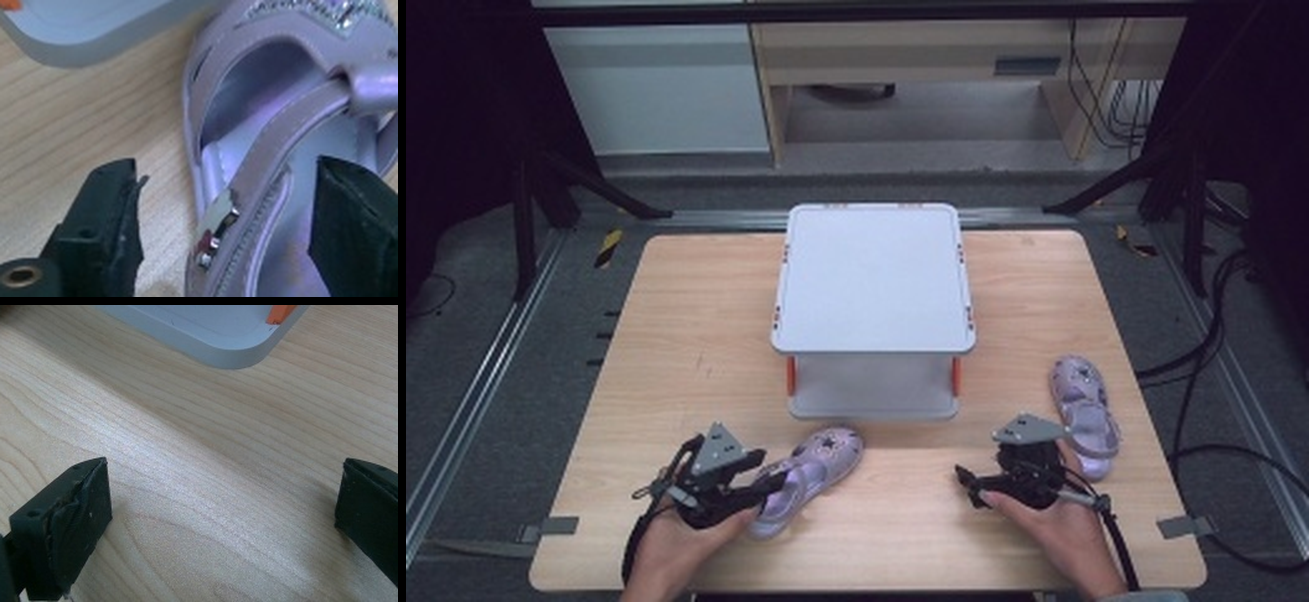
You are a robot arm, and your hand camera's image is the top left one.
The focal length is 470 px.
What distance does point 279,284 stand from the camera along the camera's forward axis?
11.6 cm

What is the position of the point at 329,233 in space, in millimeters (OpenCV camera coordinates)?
(24, 16, 87)

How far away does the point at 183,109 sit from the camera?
0.17 metres

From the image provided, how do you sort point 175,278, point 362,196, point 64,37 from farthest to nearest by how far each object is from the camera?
point 64,37 > point 175,278 > point 362,196

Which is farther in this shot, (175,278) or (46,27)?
(46,27)

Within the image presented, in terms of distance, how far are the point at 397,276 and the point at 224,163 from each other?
7.7 cm

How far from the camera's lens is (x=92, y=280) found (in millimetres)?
72

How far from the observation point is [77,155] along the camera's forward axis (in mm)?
158

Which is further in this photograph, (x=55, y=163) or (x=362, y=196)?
(x=55, y=163)

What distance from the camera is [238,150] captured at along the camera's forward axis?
0.475 feet

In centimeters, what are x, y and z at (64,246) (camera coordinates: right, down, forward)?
(-2.1, 1.5, 7.2)

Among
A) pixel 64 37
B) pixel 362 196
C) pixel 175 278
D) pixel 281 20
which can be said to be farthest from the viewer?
pixel 64 37

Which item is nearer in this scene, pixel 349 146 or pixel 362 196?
pixel 362 196

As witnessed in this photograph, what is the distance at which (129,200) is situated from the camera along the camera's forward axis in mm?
91

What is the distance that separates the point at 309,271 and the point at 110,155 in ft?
0.25

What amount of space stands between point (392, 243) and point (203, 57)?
0.281ft

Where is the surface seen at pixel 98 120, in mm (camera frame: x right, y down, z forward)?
(-36, -10, 167)

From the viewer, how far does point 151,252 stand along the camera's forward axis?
142 millimetres

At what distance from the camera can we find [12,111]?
166mm

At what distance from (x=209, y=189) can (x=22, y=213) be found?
0.06 meters

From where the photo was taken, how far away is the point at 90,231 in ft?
0.25

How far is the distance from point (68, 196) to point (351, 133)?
89 millimetres

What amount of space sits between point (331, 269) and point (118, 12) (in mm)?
135
